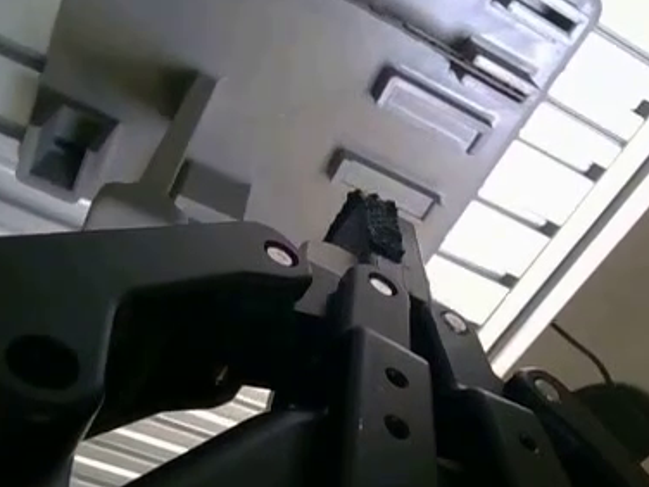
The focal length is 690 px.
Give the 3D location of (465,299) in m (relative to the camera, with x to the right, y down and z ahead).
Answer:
(0.084, 0.034, 0.403)

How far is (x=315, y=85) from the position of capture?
1.073 feet

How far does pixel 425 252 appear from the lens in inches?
14.87

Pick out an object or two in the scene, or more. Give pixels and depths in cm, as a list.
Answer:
- grey fixture plate (235, 44): 31.7 cm

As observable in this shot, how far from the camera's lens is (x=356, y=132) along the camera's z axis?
0.339m

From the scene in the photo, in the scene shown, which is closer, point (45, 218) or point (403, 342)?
point (403, 342)

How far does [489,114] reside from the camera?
1.089 feet

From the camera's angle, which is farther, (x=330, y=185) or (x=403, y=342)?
(x=330, y=185)

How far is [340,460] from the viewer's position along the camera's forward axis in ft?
0.242

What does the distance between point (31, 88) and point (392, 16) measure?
176 mm

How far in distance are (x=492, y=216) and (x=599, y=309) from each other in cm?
111.9

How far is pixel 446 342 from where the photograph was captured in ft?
0.374

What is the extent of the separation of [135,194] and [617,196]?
0.271 m

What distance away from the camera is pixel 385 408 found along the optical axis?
0.275ft

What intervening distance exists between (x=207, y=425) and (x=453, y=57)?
0.286m

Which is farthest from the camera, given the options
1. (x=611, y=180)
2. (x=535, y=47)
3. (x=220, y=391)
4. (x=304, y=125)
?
(x=611, y=180)

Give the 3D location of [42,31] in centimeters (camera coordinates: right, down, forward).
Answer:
(-13.0, -9.7, 32.2)

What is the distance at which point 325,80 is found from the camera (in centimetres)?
32.6
